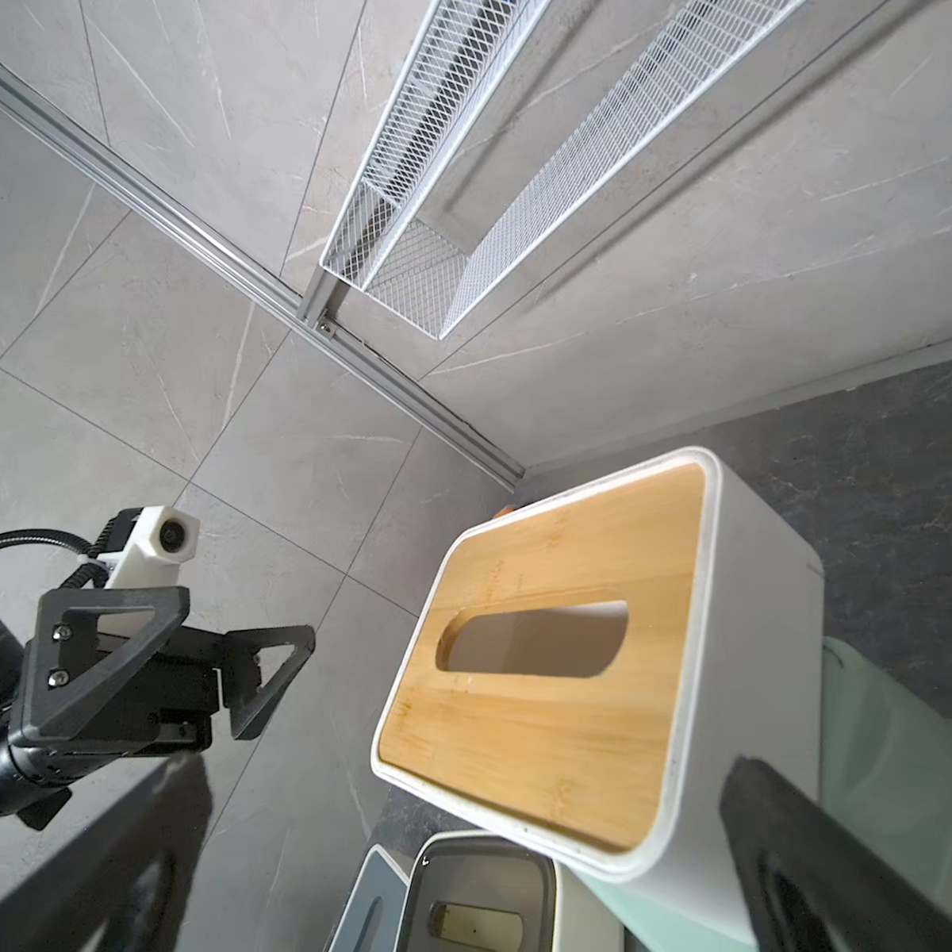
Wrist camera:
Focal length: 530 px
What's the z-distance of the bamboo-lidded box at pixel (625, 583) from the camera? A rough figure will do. 0.18 m.
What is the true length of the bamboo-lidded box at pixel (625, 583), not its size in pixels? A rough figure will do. 0.18 m.
